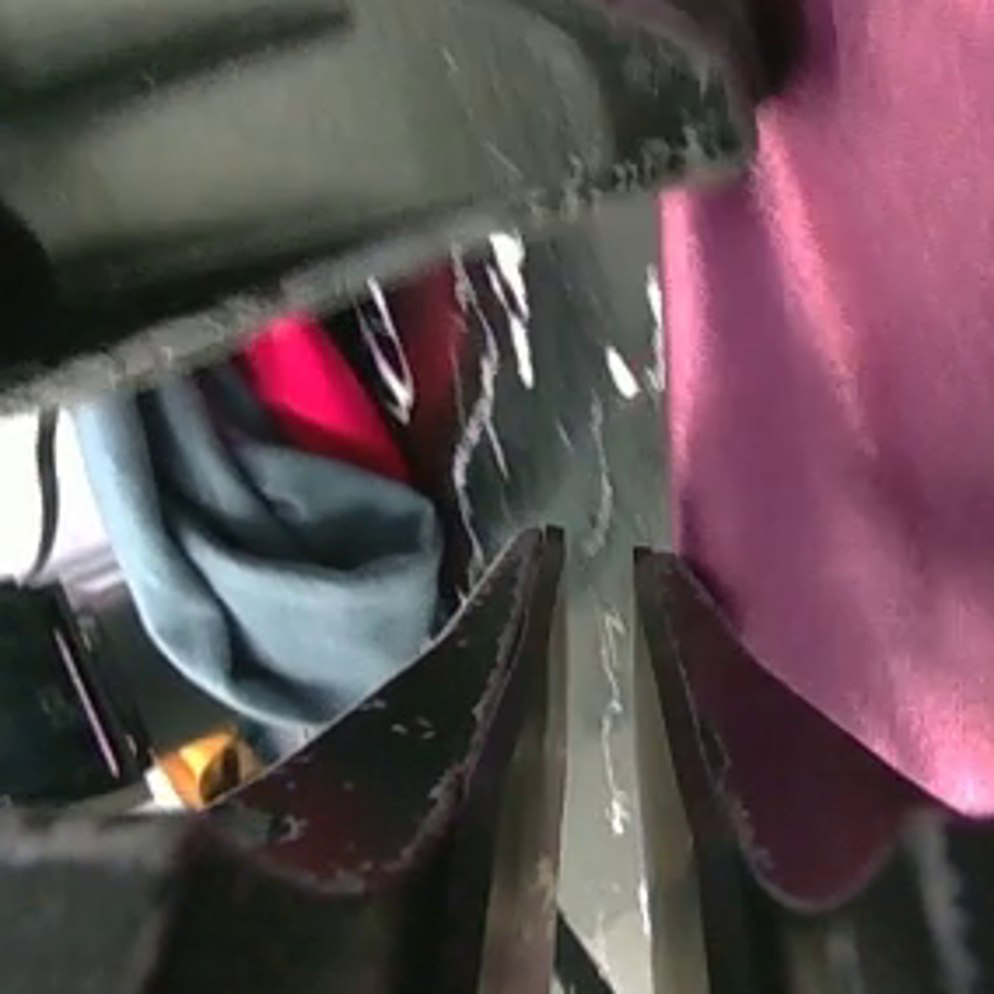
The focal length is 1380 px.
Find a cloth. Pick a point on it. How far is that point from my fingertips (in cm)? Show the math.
Where the fingertips would meet: pixel (586, 568), depth ≈ 14.9 cm
Cloth: pixel (281, 568), depth ≈ 27.9 cm
Ahead = object depth - fingertip depth = 27.9 - 14.9 = 13.0 cm
Right of the fingertips ≈ -6.3 cm
Down from the fingertips ≈ 1.7 cm
Straight-line distance = √(ahead² + right² + down²) = √(13.0² + (-6.3)² + 1.7²) = 14.5 cm
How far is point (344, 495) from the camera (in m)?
0.283
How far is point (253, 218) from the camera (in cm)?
12.5
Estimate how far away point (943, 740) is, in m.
0.141
